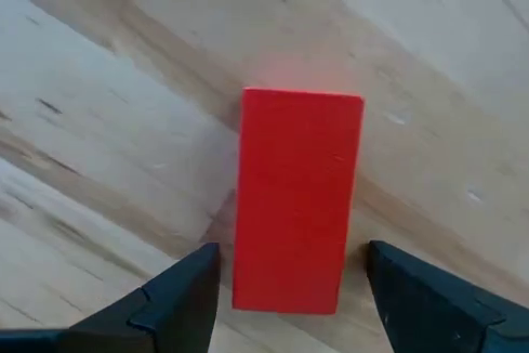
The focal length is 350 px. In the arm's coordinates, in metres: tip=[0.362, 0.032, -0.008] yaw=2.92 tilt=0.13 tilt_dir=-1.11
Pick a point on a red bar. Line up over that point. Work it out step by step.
Red bar: pixel (299, 200)
Spot straight below the gripper: (300, 254)
Offset right in the image ~ -0.001 m
Offset up in the image ~ 0.022 m
Image right, in the arm's axes = (cos(yaw), sin(yaw)) = (cos(2.92), sin(2.92)) = (-0.976, 0.220)
Image up, in the arm's axes = (-sin(yaw), cos(yaw)) = (-0.220, -0.976)
Move = offset right * image right + offset up * image up = -0.001 * (-0.976, 0.220) + 0.022 * (-0.220, -0.976) = (-0.004, -0.022) m
New position = tip + move = (0.362, 0.032) + (-0.004, -0.022) = (0.358, 0.010) m
Distance to move = sqrt((-0.004)**2 + (-0.022)**2) = 0.022 m
Lined up to begin with (within 0.02 m)? 0.022 >= 0.02, so no
